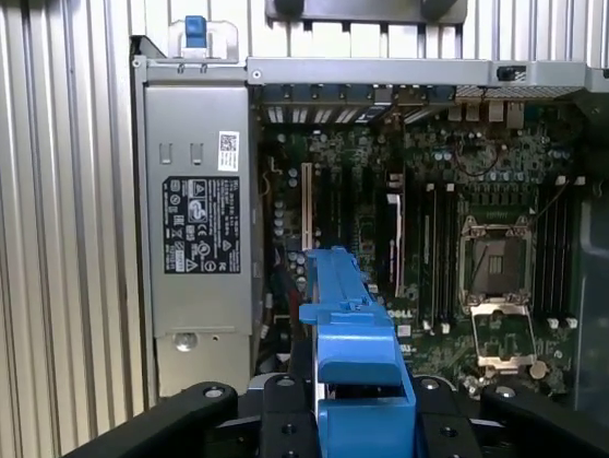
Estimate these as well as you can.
Could you estimate how far the blue bracket at 351,372 is from the camera?
[A] 19.3 centimeters
[B] 10.7 centimeters
Answer: B
How far does the camera sit from the spot at 346,162?
[A] 43.5 centimeters
[B] 30.8 centimeters
[C] 61.5 centimeters
[D] 87.0 centimeters
Answer: A
which one closer to camera, the spot at 296,385 or the motherboard at 439,231?
[A] the spot at 296,385
[B] the motherboard at 439,231
Answer: A
Which has the larger distance to the camera, the spot at 80,443 or the spot at 385,112?
[A] the spot at 385,112
[B] the spot at 80,443
Answer: B
depth of the spot at 33,259 relative to the spot at 510,456, how much more
[A] 34.8 centimeters
[B] 16.4 centimeters
Answer: A
What's the straight distance from the blue bracket at 351,372 over to the spot at 385,112?
[A] 28.9 centimeters
[B] 13.3 centimeters
Answer: A
Give me the range from the camera to the spot at 557,136.
[A] 25.8 centimeters
[B] 43.7 centimeters
Answer: B
